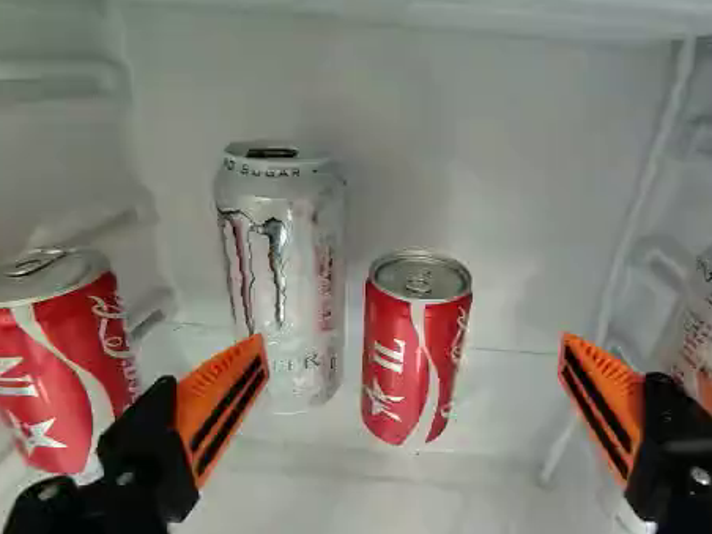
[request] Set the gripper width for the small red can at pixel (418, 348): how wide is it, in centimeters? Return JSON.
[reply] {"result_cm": 5.2}
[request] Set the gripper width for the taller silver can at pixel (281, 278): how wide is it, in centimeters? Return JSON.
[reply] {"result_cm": 5.9}
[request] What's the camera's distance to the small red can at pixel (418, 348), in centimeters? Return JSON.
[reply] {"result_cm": 18.7}
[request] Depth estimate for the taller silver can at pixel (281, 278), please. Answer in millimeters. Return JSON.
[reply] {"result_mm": 187}
